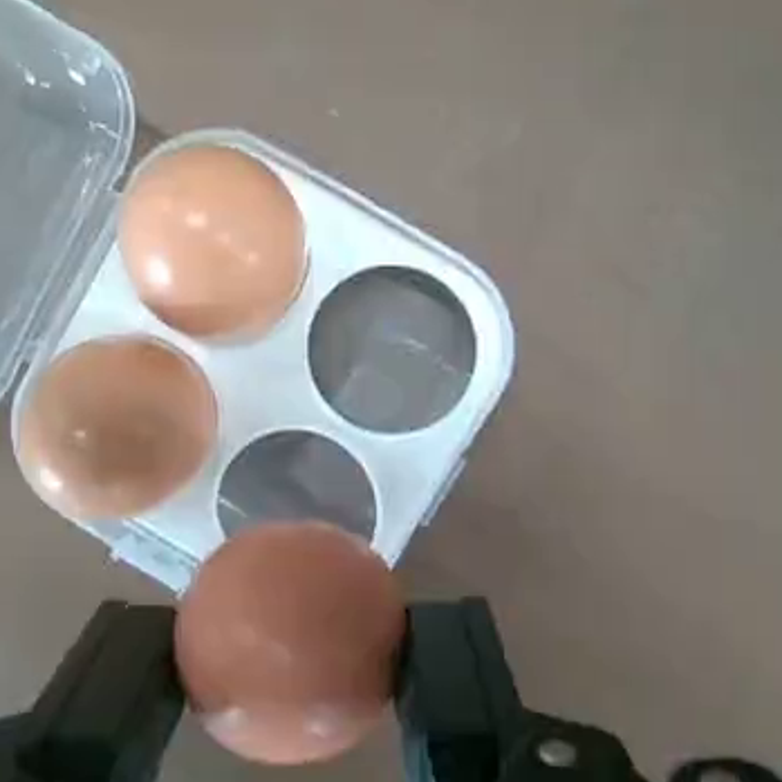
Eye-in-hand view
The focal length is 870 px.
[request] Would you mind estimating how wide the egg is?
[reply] 1.3 inches
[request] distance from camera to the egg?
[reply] 4.7 inches
